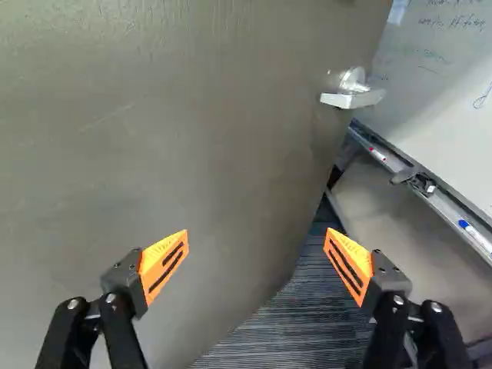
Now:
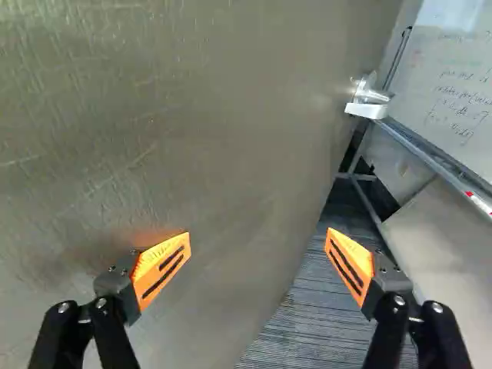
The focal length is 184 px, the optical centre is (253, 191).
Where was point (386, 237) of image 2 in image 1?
[334, 200]
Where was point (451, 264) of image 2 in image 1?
[377, 211]
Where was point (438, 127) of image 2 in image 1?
hidden
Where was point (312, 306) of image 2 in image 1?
hidden
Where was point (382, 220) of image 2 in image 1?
[334, 189]
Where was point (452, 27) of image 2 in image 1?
hidden
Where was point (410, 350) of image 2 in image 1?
hidden
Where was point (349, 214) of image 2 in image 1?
hidden
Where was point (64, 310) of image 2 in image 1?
on the gripper
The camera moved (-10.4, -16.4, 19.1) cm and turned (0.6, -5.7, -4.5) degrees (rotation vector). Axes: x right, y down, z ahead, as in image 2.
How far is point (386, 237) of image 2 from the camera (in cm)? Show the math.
Match in image 1: (334, 200)
Lens distortion: small
Without the rotation = (334, 200) rotated by (-0.6, 5.7, 4.5) degrees = (356, 210)
Parallax in x = 356 - 386 = -30 px
Pixels from centre = 356 - 253 = 103 px
Depth = (focal length * move right - pixels from centre * move ahead) / parallax = (184 * (-10.4) - 103 * 19.1) / (-30) = (-1913.6 - 1967.3) / (-30) = -3880.9 / (-30) = 129.4 cm
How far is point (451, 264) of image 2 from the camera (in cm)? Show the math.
Match in image 1: (377, 211)
Lens distortion: too large to triangulate
Estimated depth ~ 89.7 cm
